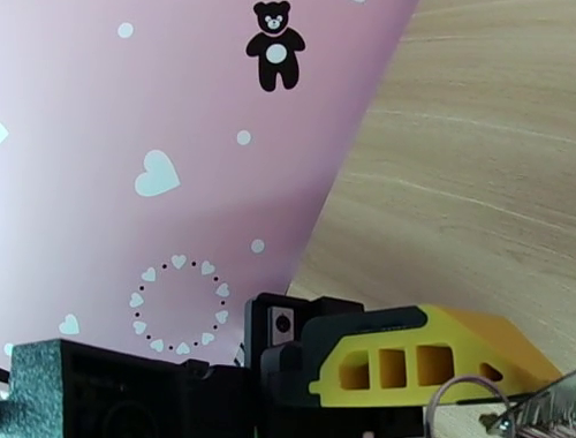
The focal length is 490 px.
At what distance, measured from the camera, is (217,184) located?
74.4 cm

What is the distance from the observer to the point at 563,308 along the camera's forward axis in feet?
1.186

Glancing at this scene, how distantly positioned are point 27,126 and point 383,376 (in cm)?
66.4

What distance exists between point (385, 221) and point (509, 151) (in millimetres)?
189

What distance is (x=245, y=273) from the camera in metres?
0.793

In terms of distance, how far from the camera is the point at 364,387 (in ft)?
0.411

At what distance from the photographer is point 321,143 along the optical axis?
31.36 inches

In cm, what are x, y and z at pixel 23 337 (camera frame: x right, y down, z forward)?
(-42.9, 16.8, 65.9)

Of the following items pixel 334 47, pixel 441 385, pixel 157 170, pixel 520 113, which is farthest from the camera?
pixel 334 47

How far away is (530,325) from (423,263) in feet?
0.528

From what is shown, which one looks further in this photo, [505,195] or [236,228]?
[236,228]

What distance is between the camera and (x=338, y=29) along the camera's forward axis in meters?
0.763

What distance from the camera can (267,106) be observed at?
0.749 metres

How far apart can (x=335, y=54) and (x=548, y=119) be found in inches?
16.38

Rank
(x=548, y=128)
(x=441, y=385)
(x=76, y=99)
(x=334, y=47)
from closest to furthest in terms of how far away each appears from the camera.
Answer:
(x=441, y=385), (x=548, y=128), (x=76, y=99), (x=334, y=47)

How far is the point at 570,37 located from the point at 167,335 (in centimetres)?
71.9

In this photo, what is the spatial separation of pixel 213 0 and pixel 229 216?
0.343 metres

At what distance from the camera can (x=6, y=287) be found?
2.083 feet

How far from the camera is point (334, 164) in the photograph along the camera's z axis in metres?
0.812

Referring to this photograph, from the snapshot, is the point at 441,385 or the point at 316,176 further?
the point at 316,176

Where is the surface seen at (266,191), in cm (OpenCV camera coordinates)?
(-3.4, -4.3, 77.7)

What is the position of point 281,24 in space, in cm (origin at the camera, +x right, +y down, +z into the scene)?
(-1.9, -31.1, 72.8)
